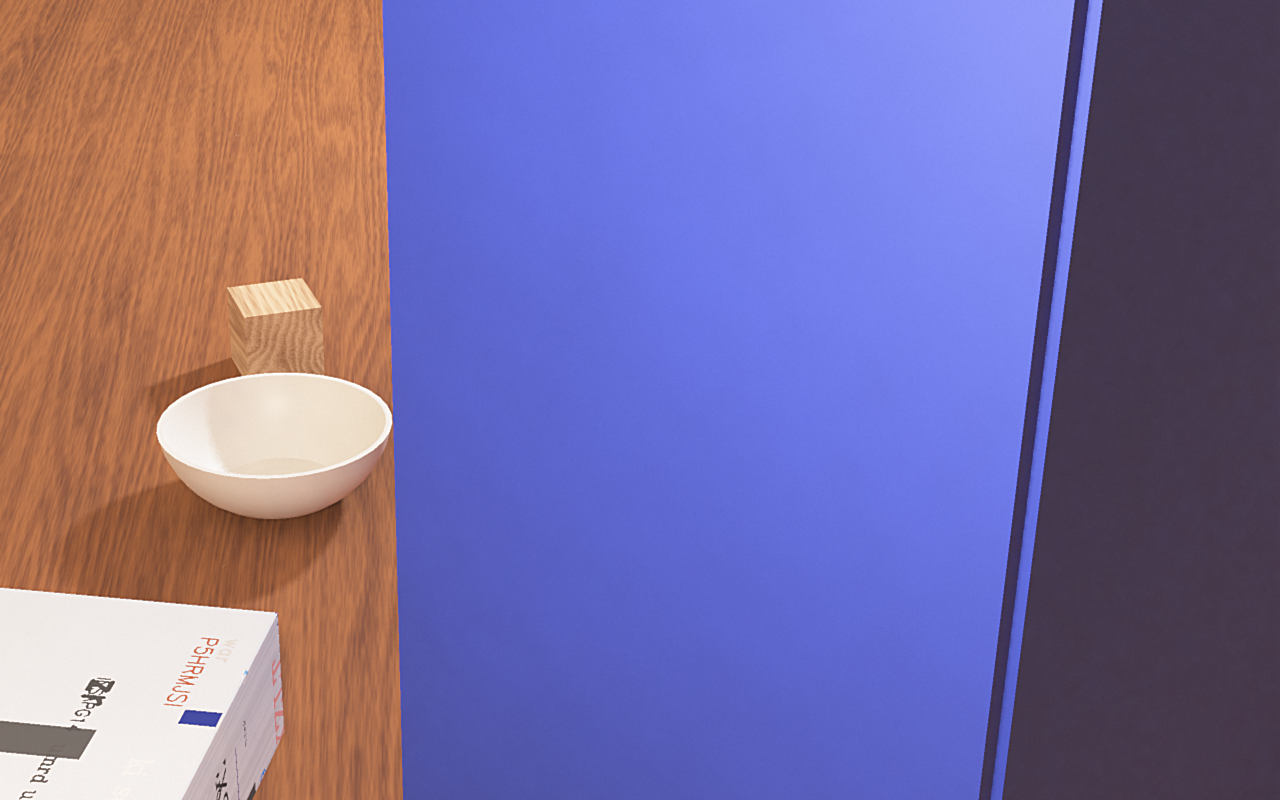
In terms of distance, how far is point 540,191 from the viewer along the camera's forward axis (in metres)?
0.64

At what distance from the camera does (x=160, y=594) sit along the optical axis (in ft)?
3.42

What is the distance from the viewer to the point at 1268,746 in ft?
2.83

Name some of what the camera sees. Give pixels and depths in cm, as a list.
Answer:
- cube (276, 328): 123.8 cm

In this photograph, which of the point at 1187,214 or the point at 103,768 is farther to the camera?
the point at 103,768

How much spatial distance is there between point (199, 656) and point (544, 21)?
0.37 meters

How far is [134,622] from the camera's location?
905mm

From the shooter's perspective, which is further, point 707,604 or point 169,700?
point 169,700

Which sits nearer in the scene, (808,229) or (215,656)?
(808,229)

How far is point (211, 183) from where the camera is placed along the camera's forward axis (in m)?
1.54

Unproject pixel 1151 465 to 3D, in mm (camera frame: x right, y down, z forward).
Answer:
(154, 20, 648)

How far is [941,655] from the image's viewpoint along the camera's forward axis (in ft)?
2.00

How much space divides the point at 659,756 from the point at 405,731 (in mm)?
118

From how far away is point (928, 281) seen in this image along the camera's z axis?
22.40 inches

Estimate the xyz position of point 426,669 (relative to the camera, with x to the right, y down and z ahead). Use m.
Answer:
(-0.075, 0.094, 0.752)

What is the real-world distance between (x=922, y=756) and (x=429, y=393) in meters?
0.20

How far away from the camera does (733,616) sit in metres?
0.65

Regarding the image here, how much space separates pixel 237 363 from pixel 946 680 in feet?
2.43
